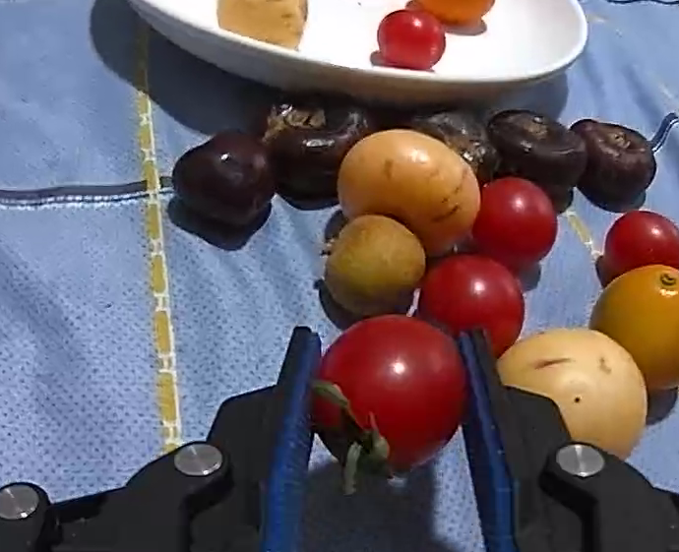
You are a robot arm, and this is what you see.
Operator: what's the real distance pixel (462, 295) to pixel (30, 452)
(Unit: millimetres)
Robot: 119 mm
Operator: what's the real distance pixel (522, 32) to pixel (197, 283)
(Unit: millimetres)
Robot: 237 mm
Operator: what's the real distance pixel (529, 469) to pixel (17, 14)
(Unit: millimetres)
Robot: 312 mm
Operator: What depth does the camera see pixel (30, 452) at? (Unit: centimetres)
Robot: 13.2 cm
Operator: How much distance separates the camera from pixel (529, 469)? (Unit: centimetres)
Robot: 8.0 cm
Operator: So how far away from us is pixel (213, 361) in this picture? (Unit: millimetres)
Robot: 161 mm
